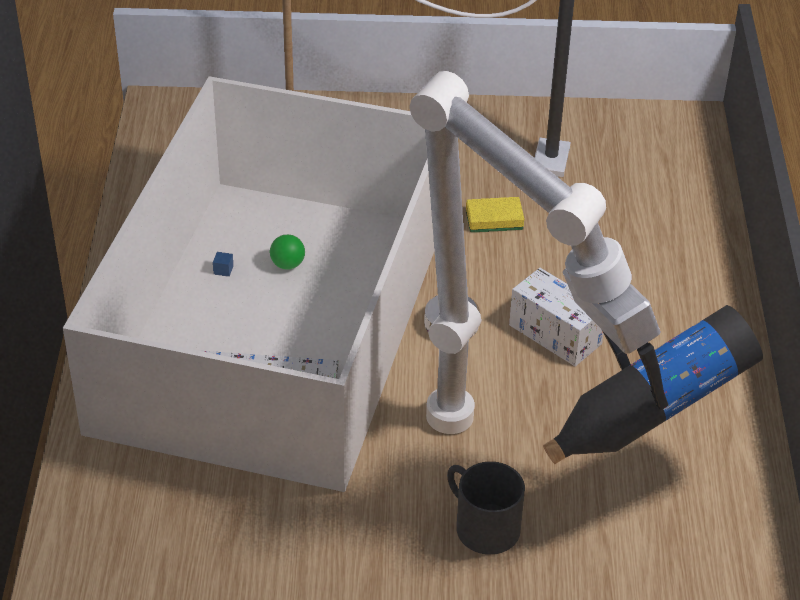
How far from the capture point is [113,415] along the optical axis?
2426 millimetres

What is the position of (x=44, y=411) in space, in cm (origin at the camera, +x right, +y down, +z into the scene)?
(-69.6, 21.8, 332.8)

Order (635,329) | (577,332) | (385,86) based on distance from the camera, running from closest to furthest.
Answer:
(635,329)
(577,332)
(385,86)

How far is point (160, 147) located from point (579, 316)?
0.847 metres

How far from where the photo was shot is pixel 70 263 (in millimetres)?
3649

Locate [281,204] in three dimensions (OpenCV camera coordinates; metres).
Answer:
(-0.199, -0.160, 2.852)

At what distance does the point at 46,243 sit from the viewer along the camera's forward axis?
3.304m

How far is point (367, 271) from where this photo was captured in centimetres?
273.6

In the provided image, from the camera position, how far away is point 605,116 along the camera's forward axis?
304.6 cm

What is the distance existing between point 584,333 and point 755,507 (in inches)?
14.41

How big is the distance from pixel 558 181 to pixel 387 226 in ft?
2.552

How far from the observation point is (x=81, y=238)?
370.8 centimetres

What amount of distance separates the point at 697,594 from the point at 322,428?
0.554m

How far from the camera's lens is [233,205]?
2848mm

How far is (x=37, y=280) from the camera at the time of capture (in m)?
3.233

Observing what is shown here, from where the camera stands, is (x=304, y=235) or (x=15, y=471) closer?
(x=304, y=235)
